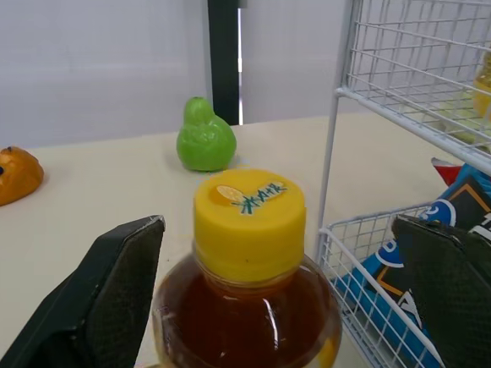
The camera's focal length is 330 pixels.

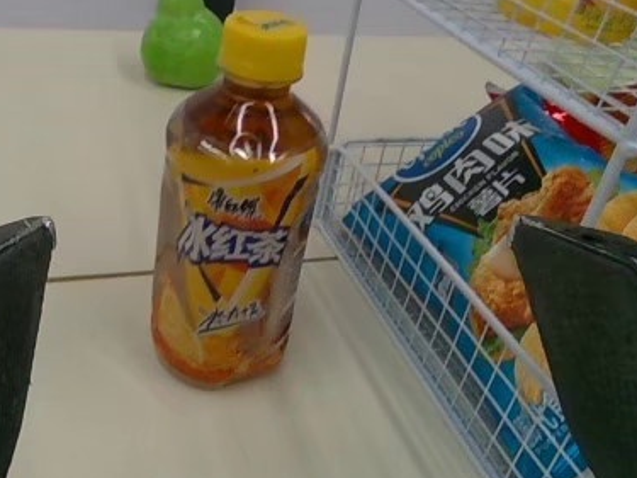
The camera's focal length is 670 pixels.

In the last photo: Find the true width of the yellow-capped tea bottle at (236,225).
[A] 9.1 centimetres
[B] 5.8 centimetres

B

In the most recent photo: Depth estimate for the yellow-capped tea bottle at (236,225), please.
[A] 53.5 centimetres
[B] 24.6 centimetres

B

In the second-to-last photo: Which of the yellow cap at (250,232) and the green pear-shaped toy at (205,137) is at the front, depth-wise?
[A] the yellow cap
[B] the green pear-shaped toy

A

